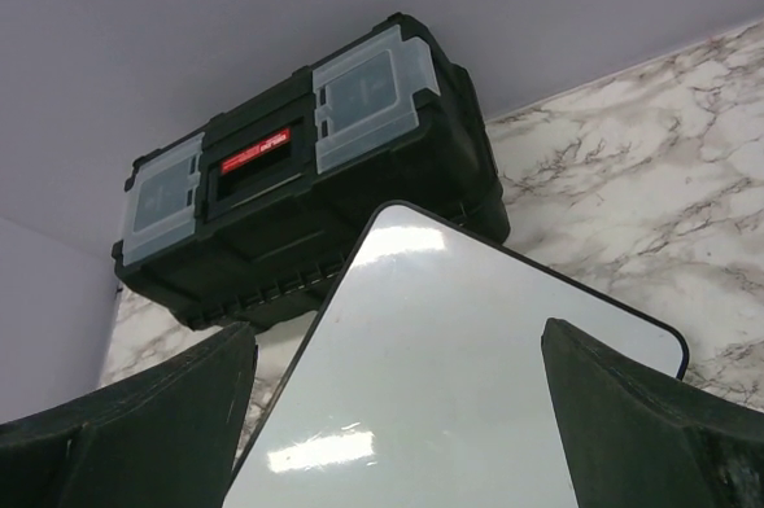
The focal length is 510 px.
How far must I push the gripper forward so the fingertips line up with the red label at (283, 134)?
349 mm

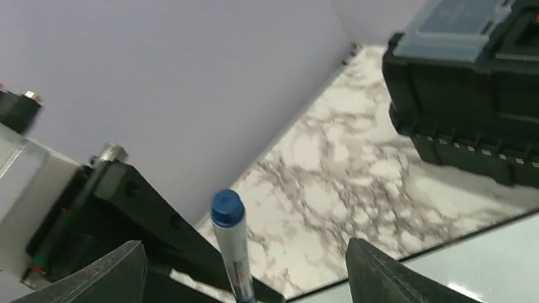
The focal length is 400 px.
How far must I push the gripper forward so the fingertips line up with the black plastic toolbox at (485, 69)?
274 mm

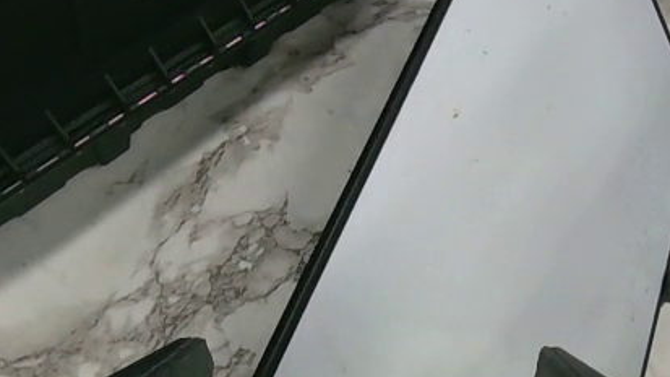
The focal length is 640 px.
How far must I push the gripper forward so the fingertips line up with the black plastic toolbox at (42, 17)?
147 mm

